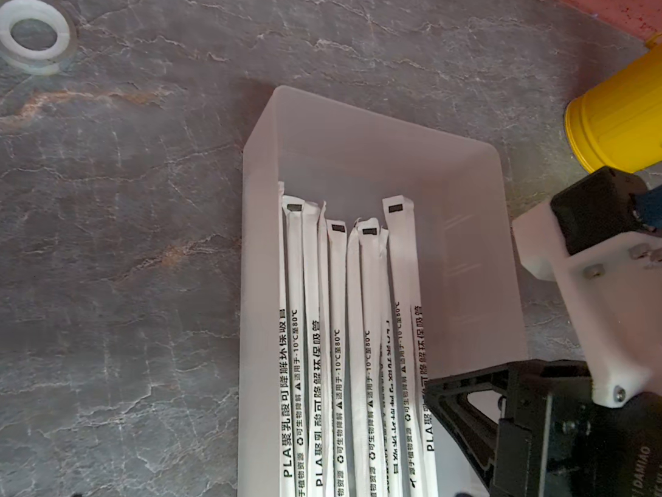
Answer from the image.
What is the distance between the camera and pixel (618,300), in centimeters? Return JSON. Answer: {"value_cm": 19.6}
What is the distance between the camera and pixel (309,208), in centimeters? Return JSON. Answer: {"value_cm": 28.4}
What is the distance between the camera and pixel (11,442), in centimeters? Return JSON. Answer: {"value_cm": 16.8}
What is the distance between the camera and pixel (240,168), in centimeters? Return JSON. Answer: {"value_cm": 27.8}
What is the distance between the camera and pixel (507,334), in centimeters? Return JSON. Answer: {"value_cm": 28.8}
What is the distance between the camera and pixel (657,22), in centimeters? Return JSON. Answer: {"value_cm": 65.7}
